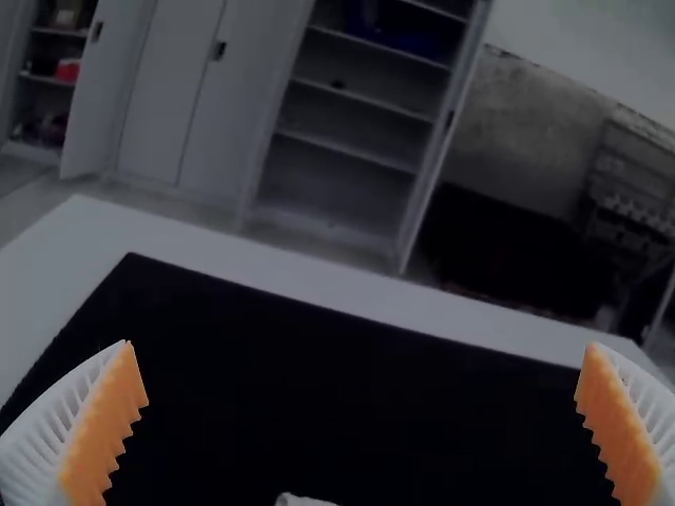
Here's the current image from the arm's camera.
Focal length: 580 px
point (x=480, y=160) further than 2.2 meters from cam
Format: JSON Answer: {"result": true}
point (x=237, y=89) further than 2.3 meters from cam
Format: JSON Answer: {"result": true}
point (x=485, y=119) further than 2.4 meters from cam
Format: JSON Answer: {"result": true}
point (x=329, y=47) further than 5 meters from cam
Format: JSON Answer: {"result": false}
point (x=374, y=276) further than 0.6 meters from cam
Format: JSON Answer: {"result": true}
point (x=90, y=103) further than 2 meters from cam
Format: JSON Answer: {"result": true}
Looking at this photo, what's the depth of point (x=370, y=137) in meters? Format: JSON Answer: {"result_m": 3.86}
